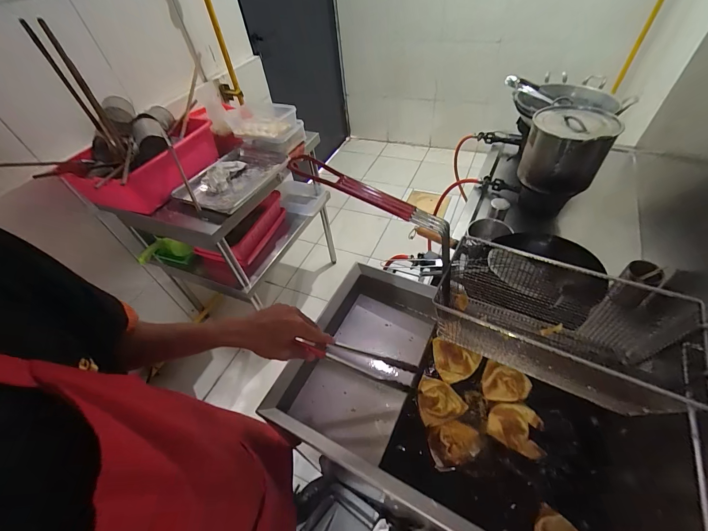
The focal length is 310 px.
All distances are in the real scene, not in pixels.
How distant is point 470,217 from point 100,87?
55.74 inches

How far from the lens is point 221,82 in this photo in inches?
51.70

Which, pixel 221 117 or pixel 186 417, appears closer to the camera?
pixel 186 417

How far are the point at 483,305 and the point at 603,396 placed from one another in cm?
22.9

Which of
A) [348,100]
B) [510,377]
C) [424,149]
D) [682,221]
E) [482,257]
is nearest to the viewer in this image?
[510,377]

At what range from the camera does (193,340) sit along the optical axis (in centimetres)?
41.8

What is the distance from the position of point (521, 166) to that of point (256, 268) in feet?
3.436

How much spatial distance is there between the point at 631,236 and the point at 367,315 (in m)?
1.527

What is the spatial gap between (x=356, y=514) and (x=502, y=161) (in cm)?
146.5

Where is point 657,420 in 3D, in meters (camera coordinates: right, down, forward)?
(0.544, 0.277, 0.551)

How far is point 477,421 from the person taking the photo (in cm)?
64.4

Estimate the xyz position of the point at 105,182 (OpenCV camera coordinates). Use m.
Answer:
(-0.688, -0.231, 0.851)

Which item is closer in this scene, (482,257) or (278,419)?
(278,419)

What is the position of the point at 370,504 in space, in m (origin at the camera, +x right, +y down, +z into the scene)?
(0.043, 0.624, 0.801)

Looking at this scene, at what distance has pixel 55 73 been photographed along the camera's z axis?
762 mm

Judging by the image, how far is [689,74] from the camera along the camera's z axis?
1.021 meters

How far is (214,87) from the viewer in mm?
1295

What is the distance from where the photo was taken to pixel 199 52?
1156mm

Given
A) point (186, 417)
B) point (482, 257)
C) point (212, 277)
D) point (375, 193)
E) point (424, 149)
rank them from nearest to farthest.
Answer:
point (186, 417), point (375, 193), point (482, 257), point (212, 277), point (424, 149)

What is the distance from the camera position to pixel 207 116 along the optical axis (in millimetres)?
1110

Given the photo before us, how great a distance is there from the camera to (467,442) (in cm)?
61.5

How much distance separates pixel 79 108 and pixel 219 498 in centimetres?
102.6

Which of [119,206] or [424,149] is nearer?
[119,206]
